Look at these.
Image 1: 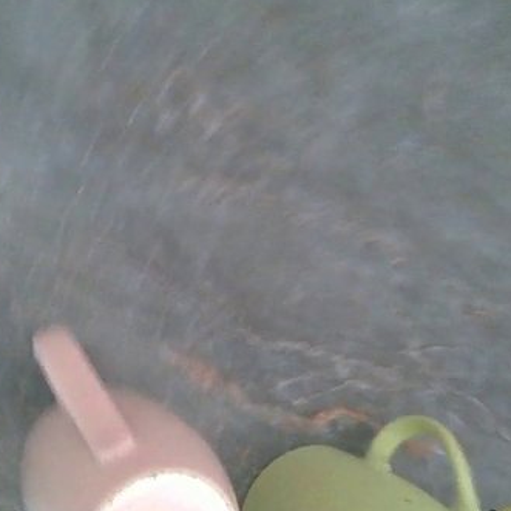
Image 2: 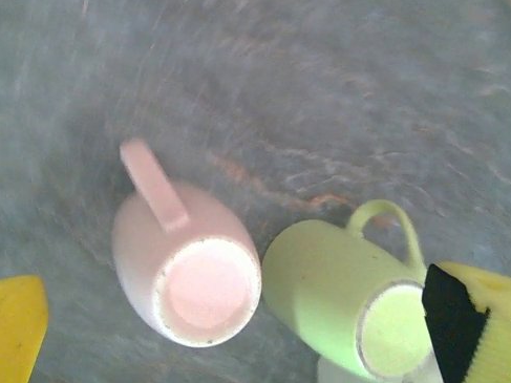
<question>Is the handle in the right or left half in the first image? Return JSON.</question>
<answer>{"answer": "left"}</answer>
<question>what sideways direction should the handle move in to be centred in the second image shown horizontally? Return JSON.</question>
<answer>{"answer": "right"}</answer>
